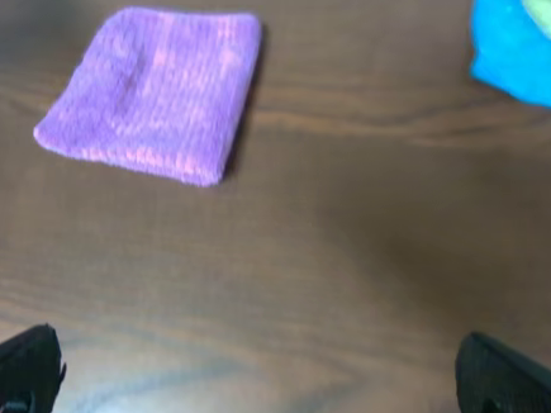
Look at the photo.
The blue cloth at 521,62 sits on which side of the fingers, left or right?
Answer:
right
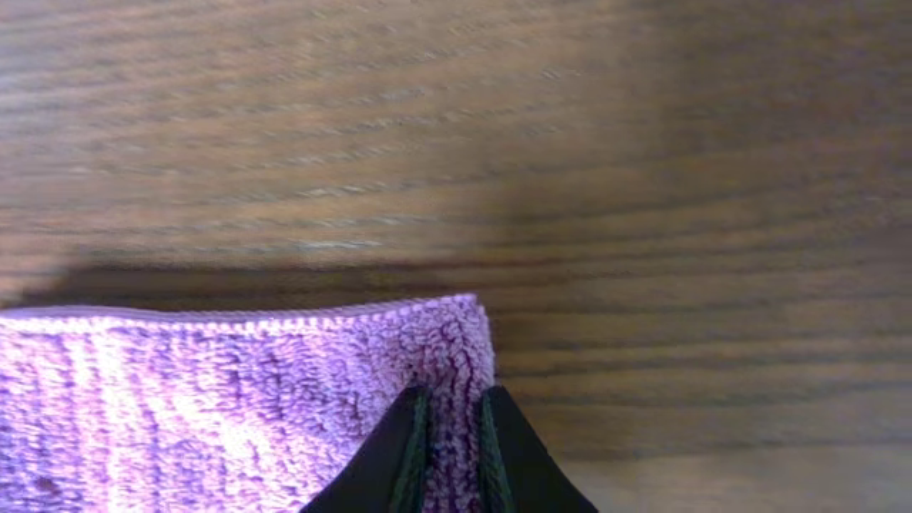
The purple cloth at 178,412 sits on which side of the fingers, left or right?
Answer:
left
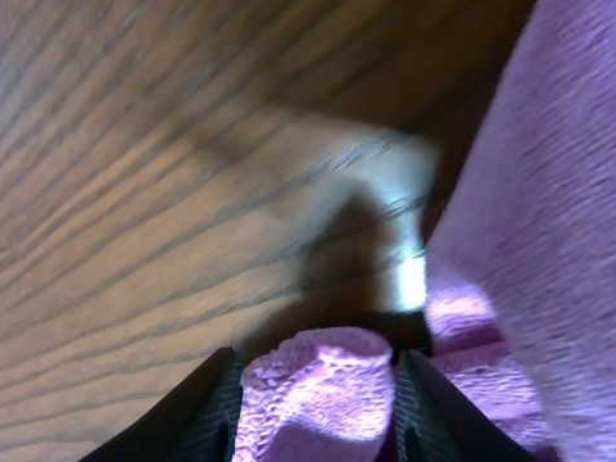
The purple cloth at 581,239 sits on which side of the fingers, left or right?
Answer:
right
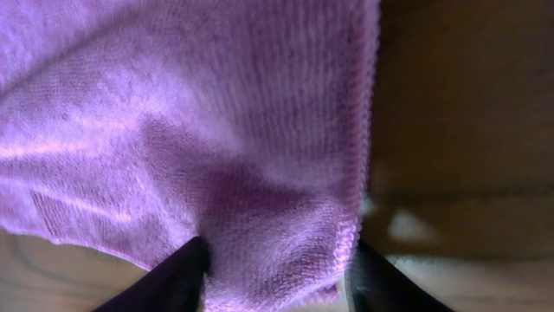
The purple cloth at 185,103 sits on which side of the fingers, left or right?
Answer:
left
